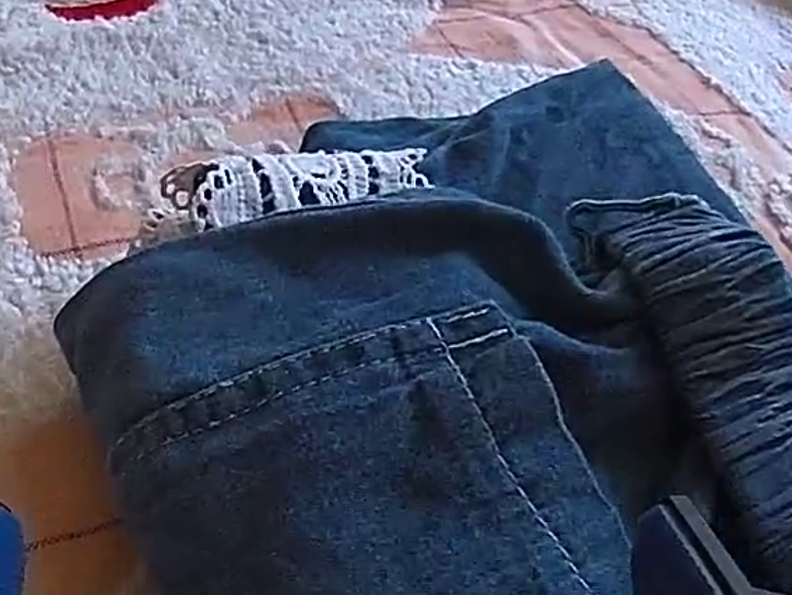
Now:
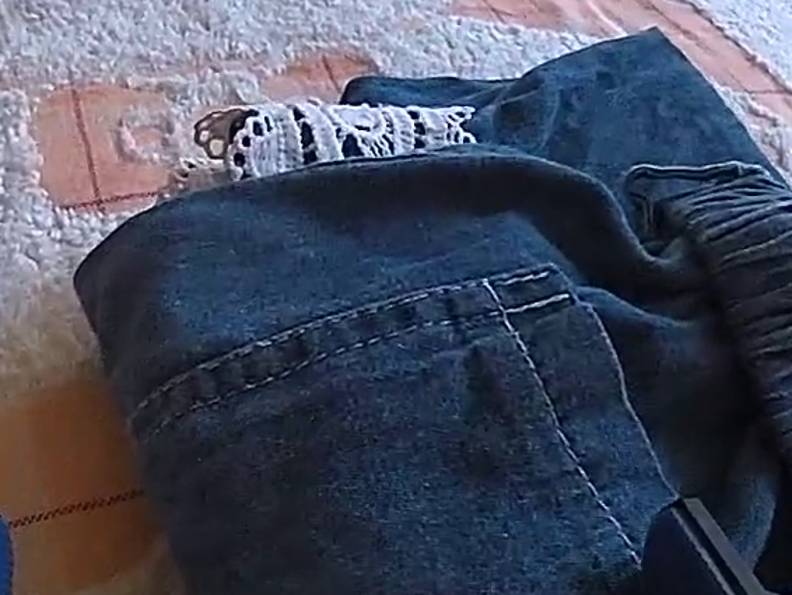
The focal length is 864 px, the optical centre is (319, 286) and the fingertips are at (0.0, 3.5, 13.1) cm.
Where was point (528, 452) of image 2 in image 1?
[469, 476]
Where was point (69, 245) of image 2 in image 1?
[49, 291]
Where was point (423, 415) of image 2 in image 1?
[371, 445]
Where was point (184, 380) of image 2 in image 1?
[155, 418]
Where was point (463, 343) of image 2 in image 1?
[408, 378]
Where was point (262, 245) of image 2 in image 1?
[224, 291]
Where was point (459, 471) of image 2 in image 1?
[406, 494]
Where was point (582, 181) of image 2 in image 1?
[523, 220]
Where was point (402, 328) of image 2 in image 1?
[352, 365]
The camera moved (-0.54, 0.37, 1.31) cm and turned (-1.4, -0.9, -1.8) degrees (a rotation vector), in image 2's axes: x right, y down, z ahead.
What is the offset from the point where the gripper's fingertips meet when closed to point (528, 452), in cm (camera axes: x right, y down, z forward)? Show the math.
Match in image 1: (469, 476)
Lens distortion: small
With the camera's turn undone = (469, 476) rotated by (1.4, 0.9, 1.8) degrees = (477, 459)
Shift in x = 477 − 528 = -51 px
Pixels from centre = 477 − 319 = 158 px
Depth = (focal length × move right − pixels from centre × move ahead) / shift = (864 × (-0.54) − 158 × 1.31) / (-51) = (-466.56 − 206.98) / (-51) = -673.54 / (-51) = 13.2 cm
Right of the camera = (x − centre x) × depth / focal length = (528 − 319) × 13.2 / 864 = 3.2 cm
Down from the camera = (y − centre y) × depth / focal length = (452 − 286) × 13.2 / 864 = 2.5 cm
From the fingertips = (right, down, depth) − fingertips = (3.2, 2.5, 13.2) − (0.0, 3.5, 13.1) = (3.2, -1.0, 0.1) cm
Between the fingers? maybe
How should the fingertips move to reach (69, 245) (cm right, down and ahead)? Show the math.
Match in image 1: (49, 291)
Lens distortion: small
With the camera's turn undone = (49, 291) rotated by (1.4, 0.9, 1.8) degrees = (64, 262)
Shift in y = 262 − 245 = 17 px
Pixels from centre = 262 − 286 = -24 px
Depth = (focal length × move down − pixels from centre × move ahead) / shift = (864 × 0.37 − (-24) × 1.31) / 17 = (319.68 − (-31.44)) / 17 = 351.12 / 17 = 20.7 cm
Right of the camera = (x − centre x) × depth / focal length = (69 − 319) × 20.7 / 864 = -6.0 cm
Down from the camera = (y − centre y) × depth / focal length = (245 − 286) × 20.7 / 864 = -1.0 cm
From the fingertips = (right, down, depth) − fingertips = (-6.0, -1.0, 20.7) − (0.0, 3.5, 13.1) = (-6.0, -4.5, 7.6) cm
Between the fingers? no
